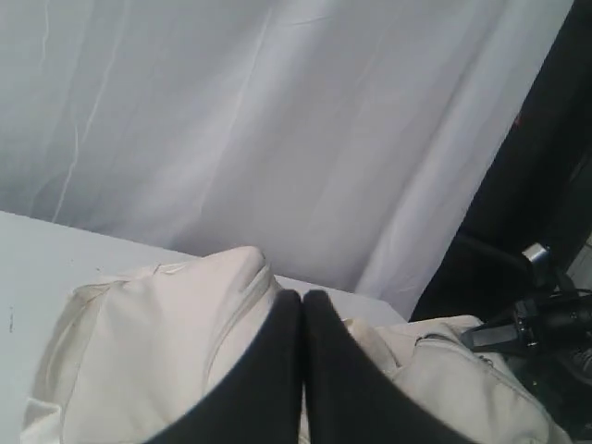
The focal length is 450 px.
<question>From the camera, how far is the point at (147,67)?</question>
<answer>Maybe 0.706 m.</answer>
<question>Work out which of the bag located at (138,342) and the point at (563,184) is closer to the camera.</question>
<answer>the bag located at (138,342)</answer>
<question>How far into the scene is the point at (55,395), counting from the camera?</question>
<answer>Looks like 0.338 m.</answer>
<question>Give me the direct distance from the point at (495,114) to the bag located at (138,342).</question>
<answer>It's about 0.874 m.</answer>
